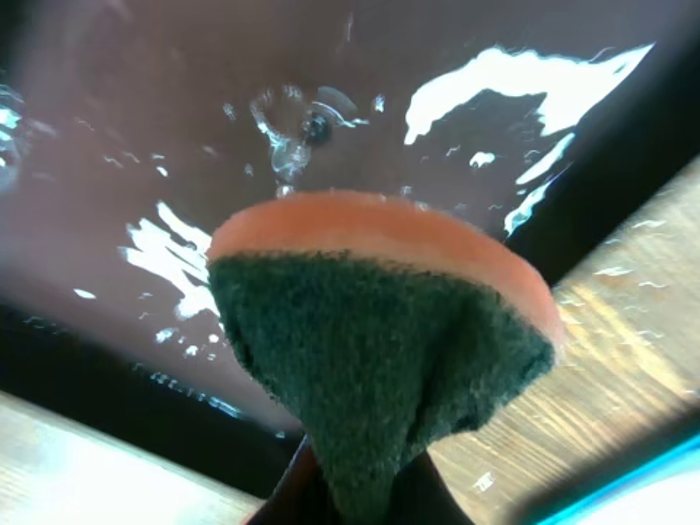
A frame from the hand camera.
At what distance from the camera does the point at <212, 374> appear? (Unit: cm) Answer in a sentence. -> The picture puts the point at <212, 374> at a depth of 22 cm.
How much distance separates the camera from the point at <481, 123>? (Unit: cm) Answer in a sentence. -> Seen from the camera, the point at <481, 123> lies at a depth of 16 cm.
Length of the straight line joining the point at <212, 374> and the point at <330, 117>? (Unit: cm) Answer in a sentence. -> As the crow flies, the point at <212, 374> to the point at <330, 117> is 13 cm.
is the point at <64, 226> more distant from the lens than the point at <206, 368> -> No
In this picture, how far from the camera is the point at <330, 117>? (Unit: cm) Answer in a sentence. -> Measured from the camera, the point at <330, 117> is 16 cm away.
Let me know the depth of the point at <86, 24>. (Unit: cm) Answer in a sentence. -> In camera coordinates, the point at <86, 24> has a depth of 15 cm.
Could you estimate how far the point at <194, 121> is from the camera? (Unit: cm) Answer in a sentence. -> The point at <194, 121> appears at a camera distance of 16 cm.
